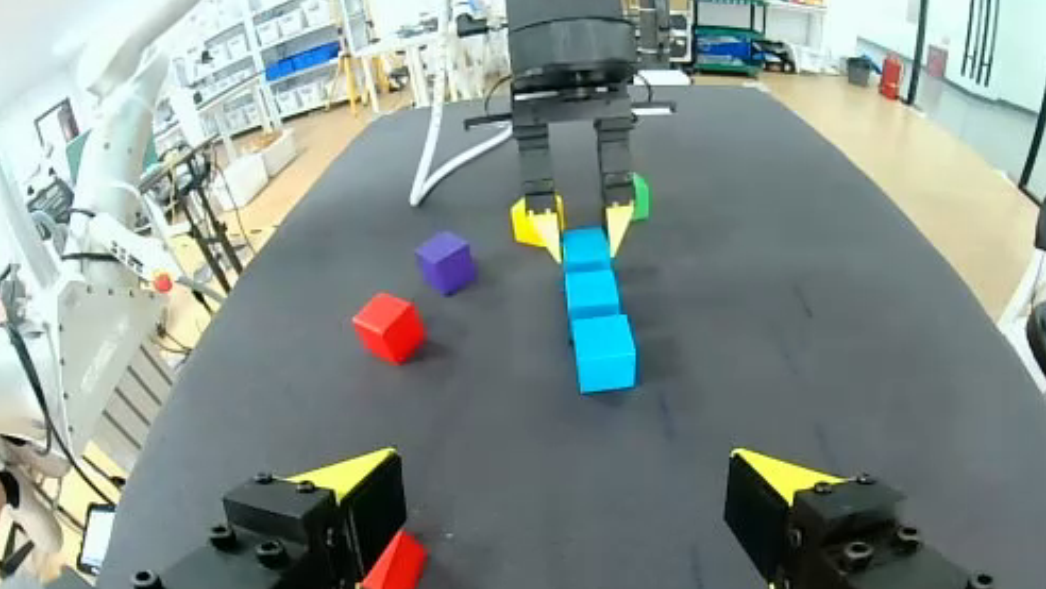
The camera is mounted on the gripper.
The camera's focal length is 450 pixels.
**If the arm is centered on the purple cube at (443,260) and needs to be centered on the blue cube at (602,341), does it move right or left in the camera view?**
Right.

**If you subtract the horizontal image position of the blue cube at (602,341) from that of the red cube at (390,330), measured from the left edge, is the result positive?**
No.

